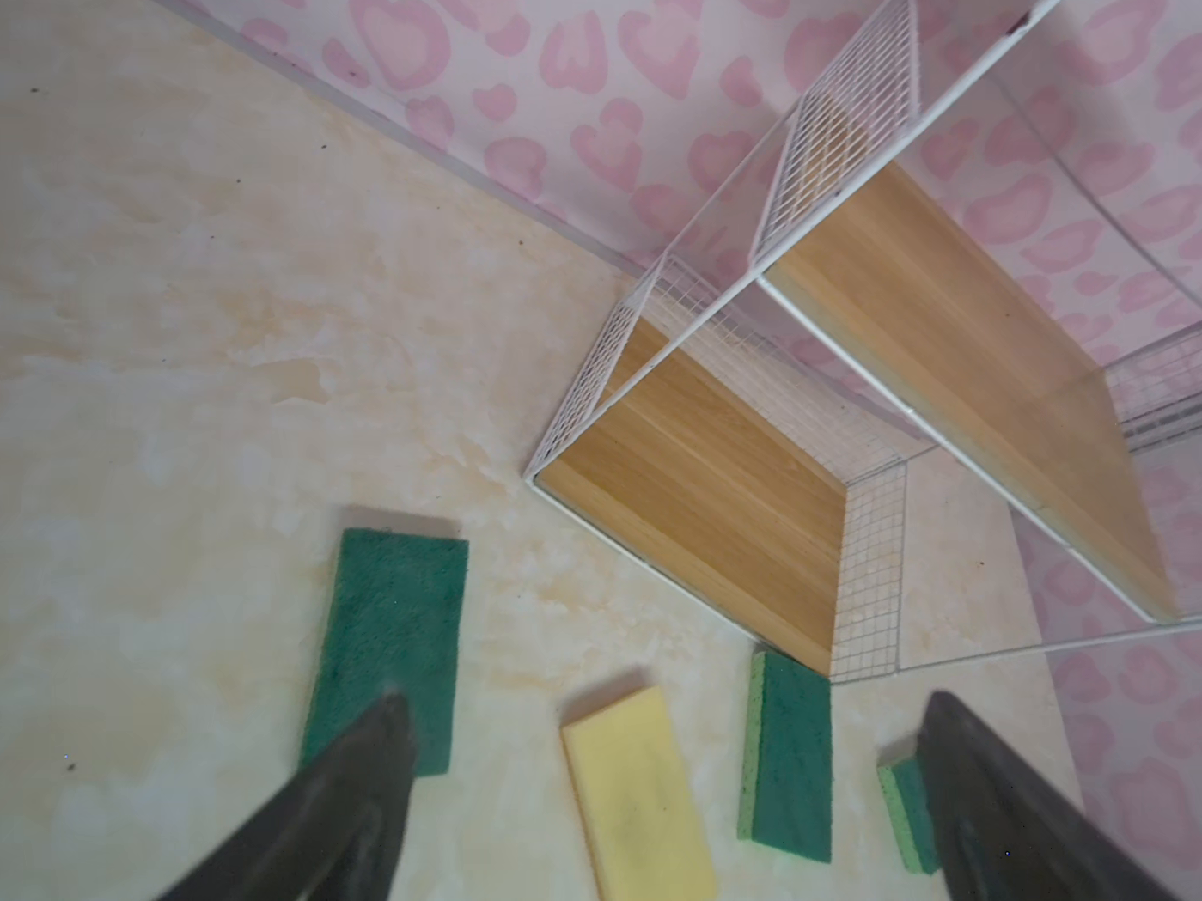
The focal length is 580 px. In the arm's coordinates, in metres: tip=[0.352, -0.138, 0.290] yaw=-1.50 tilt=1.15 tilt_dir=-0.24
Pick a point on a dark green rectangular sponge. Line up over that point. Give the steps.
Dark green rectangular sponge: pixel (399, 576)
Spot straight below the gripper: (329, 782)
Offset right in the picture ≈ 0.005 m
Offset up in the picture ≈ 0.091 m
Picture right, in the arm's axes = (cos(yaw), sin(yaw)) = (cos(-1.50), sin(-1.50)) = (0.071, -0.997)
Picture up, in the arm's axes = (-sin(yaw), cos(yaw)) = (0.997, 0.071)
Move = offset right × picture right + offset up × picture up = 0.005 × (0.071, -0.997) + 0.091 × (0.997, 0.071) = (0.091, 0.001) m
Goal = tip + move = (0.352, -0.138) + (0.091, 0.001) = (0.443, -0.137) m
Length of the move = √(0.091² + 0.001²) = 0.091 m
Lined up already (within 0.02 m)? 0.091 ≥ 0.02, so no
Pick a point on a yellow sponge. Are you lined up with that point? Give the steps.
Yellow sponge: pixel (645, 834)
Spot straight below the gripper: (329, 782)
Offset right in the picture ≈ 0.171 m
Offset up in the picture ≈ -0.023 m
Picture right, in the arm's axes = (cos(yaw), sin(yaw)) = (cos(-1.50), sin(-1.50)) = (0.071, -0.997)
Picture up, in the arm's axes = (-sin(yaw), cos(yaw)) = (0.997, 0.071)
Move = offset right × picture right + offset up × picture up = 0.171 × (0.071, -0.997) + (-0.023) × (0.997, 0.071) = (-0.011, -0.172) m
Goal = tip + move = (0.352, -0.138) + (-0.011, -0.172) = (0.341, -0.310) m
Length of the move = √((-0.011)² + (-0.172)²) = 0.172 m
Lined up (within 0.02 m)? 0.172 ≥ 0.02, so no
